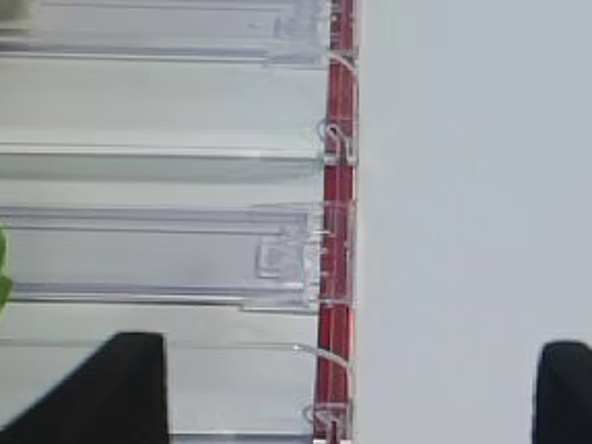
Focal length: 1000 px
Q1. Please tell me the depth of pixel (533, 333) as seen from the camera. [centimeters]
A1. around 29.1 cm

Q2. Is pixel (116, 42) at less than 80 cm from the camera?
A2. yes

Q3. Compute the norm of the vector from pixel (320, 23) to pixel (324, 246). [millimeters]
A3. around 97 mm

